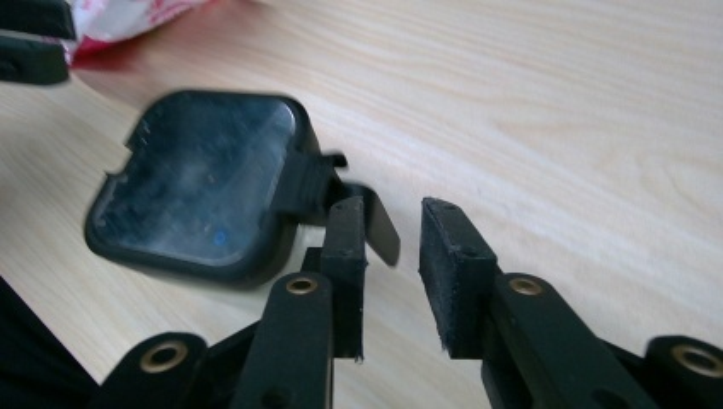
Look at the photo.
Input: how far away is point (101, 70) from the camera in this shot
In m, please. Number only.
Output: 0.306
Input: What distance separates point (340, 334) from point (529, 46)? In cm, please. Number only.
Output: 24.5
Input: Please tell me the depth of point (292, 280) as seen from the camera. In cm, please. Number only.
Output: 7.4
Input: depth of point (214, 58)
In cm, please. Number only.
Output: 28.9
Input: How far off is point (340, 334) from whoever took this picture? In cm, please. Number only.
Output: 7.7
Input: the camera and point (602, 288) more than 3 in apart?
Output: yes
